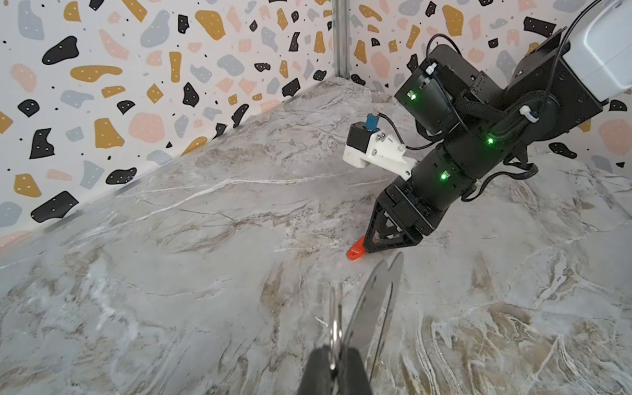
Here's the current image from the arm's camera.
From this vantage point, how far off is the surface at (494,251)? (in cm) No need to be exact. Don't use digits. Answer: Forty-five centimetres
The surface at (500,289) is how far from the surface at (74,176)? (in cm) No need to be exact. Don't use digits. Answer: Sixty-four centimetres
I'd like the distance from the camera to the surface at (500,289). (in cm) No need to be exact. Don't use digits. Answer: Forty-one centimetres
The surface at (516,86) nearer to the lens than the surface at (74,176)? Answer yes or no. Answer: Yes
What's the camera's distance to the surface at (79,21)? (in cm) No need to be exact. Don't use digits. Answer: Fifty centimetres
